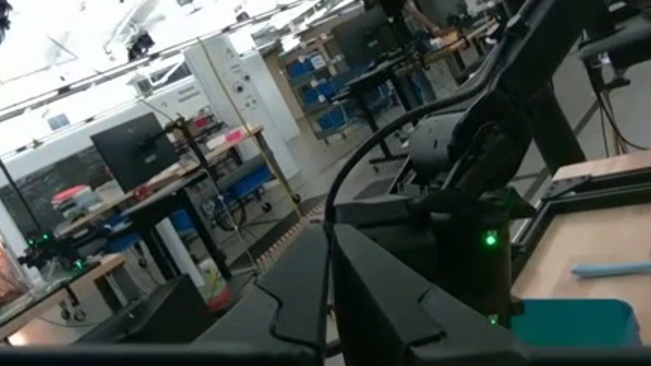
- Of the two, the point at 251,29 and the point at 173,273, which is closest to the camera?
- the point at 173,273
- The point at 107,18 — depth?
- 458 cm
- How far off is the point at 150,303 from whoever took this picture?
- 252 cm
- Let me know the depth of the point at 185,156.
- 382 cm
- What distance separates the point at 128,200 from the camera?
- 356 cm
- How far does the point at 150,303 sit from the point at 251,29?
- 351 cm
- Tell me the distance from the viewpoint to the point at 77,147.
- 433 cm
